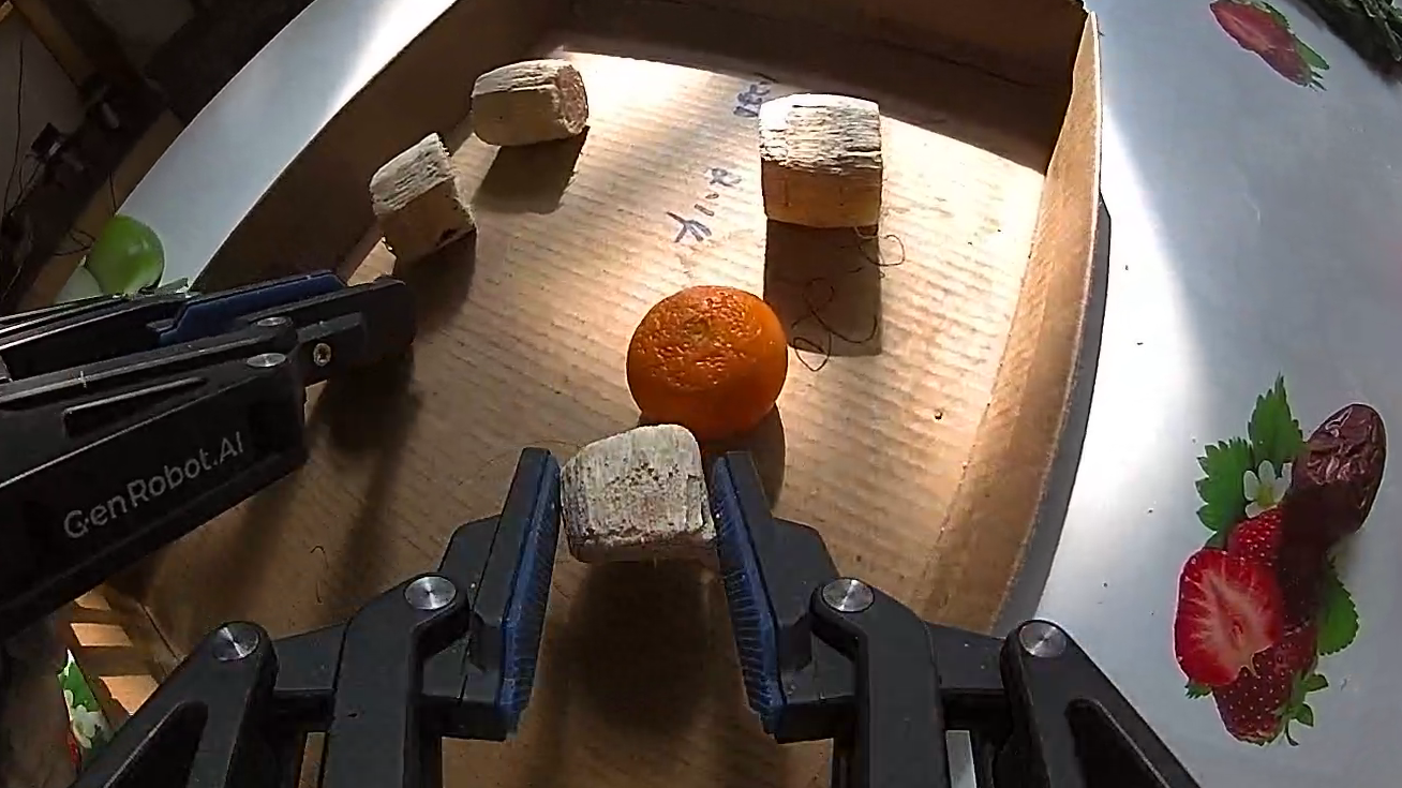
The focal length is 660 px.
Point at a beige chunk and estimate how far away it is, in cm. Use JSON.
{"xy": [635, 501], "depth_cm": 11.2}
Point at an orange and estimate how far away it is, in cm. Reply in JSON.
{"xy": [706, 360], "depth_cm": 12.7}
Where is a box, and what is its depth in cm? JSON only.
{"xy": [1064, 220], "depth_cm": 12.7}
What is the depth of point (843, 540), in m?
0.126
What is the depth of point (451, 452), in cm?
15.7
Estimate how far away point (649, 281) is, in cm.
17.1
